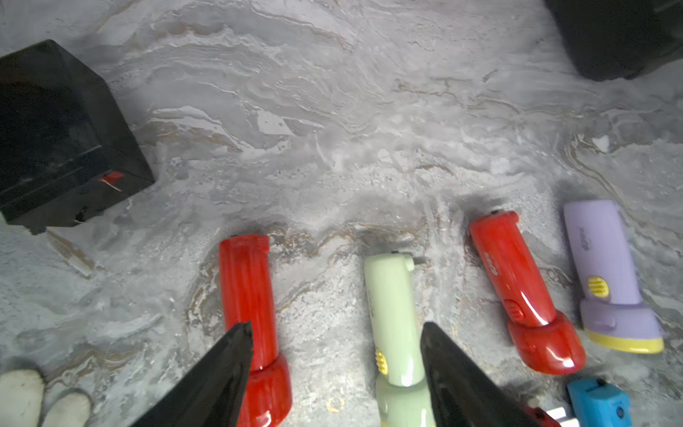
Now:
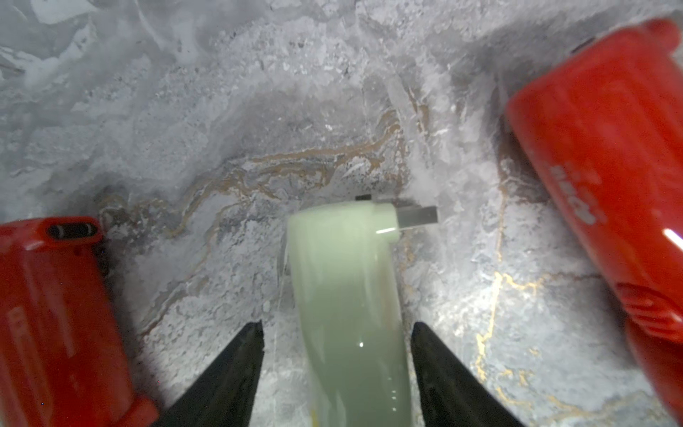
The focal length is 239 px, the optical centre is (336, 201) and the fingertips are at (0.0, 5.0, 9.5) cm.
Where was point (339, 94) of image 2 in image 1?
[404, 204]
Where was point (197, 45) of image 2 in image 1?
[342, 166]
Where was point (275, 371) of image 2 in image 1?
[353, 340]
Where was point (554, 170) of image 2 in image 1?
[485, 253]
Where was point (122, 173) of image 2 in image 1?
[287, 216]
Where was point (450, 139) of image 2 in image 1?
[446, 233]
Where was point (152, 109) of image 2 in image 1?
[312, 188]
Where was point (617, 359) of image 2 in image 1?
[505, 341]
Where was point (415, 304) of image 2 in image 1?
[426, 307]
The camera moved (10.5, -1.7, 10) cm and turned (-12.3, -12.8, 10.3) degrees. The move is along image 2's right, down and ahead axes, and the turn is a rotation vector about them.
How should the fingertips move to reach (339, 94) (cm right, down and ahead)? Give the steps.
In image 1: (404, 204)
Lens distortion: small
Without the rotation = (404, 204) rotated by (12.3, 12.8, -10.3) degrees = (464, 131)
Disparity in x = 464 - 339 = 125 px
Pixels from centre = 464 - 336 = 128 px
Depth = (focal length * move right - pixels from centre * move ahead) / disparity = (239 * 10.5 - 128 * 10) / 125 = (2509.5 - 1280) / 125 = 1229.5 / 125 = 9.8 cm
Right of the camera ~ 0.1 cm
Down from the camera ~ -4.1 cm
From the fingertips = (right, down, depth) - fingertips = (0.1, -4.1, 9.8) - (0.0, 5.0, 9.5) = (0.1, -9.1, 0.3) cm
Would closing now pinch that exact spot? no
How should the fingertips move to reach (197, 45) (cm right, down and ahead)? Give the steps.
In image 1: (342, 166)
Lens distortion: small
Without the rotation = (342, 166) rotated by (12.3, 12.8, -10.3) degrees = (387, 104)
Disparity in x = 387 - 197 = 190 px
Pixels from centre = 387 - 336 = 51 px
Depth = (focal length * move right - pixels from centre * move ahead) / disparity = (239 * 10.5 - 51 * 10) / 190 = (2509.5 - 510) / 190 = 1999.5 / 190 = 10.5 cm
Right of the camera ~ -6.1 cm
Down from the camera ~ -6.4 cm
From the fingertips = (right, down, depth) - fingertips = (-6.1, -6.4, 10.5) - (0.0, 5.0, 9.5) = (-6.1, -11.4, 1.0) cm
Would closing now pinch that exact spot? no
